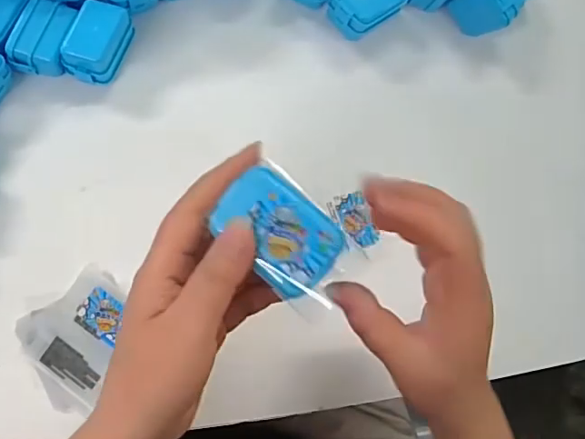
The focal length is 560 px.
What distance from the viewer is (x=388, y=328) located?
273mm

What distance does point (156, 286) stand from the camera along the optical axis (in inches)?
10.14

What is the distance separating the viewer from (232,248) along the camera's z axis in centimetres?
25.1

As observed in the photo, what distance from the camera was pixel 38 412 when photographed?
14.57 inches

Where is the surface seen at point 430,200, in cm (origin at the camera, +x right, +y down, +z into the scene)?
(6.7, -1.1, 26.3)

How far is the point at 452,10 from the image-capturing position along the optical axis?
18.36 inches

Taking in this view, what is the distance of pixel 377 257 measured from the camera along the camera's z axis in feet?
1.399

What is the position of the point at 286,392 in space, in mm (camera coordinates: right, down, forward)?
(-2, 125, 395)

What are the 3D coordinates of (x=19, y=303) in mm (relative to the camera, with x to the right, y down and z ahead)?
(-204, 59, 381)

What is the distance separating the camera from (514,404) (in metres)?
0.845

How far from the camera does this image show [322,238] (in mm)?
257

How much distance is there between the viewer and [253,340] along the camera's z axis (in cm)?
39.4
